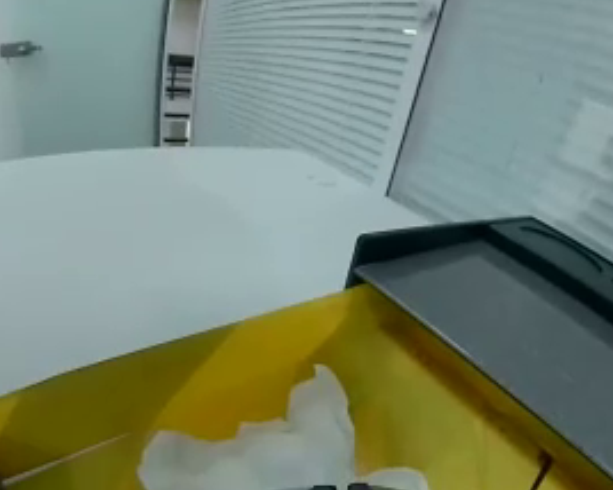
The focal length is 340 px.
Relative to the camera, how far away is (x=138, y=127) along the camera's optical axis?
220.5 cm

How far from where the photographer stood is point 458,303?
0.174 metres

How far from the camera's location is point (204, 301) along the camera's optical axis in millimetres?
271

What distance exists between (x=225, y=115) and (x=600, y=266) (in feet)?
3.647

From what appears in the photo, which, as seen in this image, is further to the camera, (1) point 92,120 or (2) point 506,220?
(1) point 92,120

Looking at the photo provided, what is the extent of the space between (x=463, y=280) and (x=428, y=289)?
0.030 m

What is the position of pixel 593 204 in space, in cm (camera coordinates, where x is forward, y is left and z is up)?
(29.1, -29.4, 5.3)

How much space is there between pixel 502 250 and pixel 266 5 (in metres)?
0.903

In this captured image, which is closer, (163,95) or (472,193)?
(472,193)

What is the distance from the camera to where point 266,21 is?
2.765 ft

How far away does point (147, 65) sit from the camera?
2.041 metres

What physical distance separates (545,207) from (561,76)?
0.483 feet

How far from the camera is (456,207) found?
1.447ft

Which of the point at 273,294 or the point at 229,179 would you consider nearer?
the point at 273,294

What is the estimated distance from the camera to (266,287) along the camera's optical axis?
293mm

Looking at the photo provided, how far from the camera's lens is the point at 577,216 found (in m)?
0.307

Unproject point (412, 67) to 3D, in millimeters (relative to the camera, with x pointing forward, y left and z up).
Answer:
(469, -145, 260)
